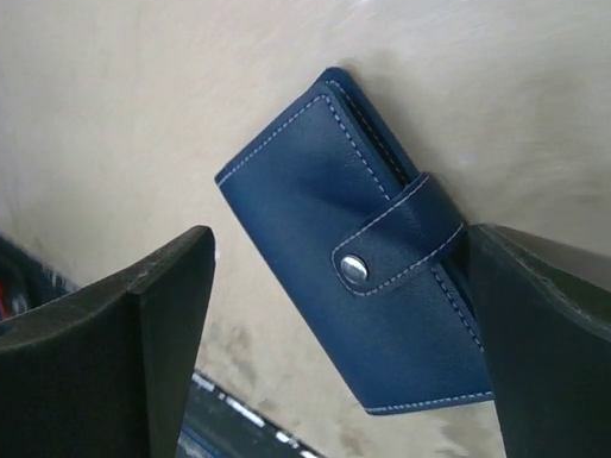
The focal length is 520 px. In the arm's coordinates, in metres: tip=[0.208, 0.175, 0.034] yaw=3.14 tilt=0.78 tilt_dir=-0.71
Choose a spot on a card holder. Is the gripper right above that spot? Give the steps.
Card holder: pixel (351, 219)
Where the gripper would land: (358, 220)
Error right in the image ≈ -0.006 m
Error up in the image ≈ -0.003 m
Image right, in the arm's axes = (cos(yaw), sin(yaw)) = (cos(3.14), sin(3.14)) = (-1.000, 0.002)
Image up, in the arm's axes = (-sin(yaw), cos(yaw)) = (-0.002, -1.000)
Move = error right × image right + error up × image up = -0.006 × (-1.000, 0.002) + (-0.003) × (-0.002, -1.000) = (0.006, 0.003) m
New position = tip + move = (0.208, 0.175) + (0.006, 0.003) = (0.214, 0.178) m
Length of the move = √(0.006² + 0.003²) = 0.007 m
Lined up (within 0.02 m)? 0.007 < 0.02, so yes
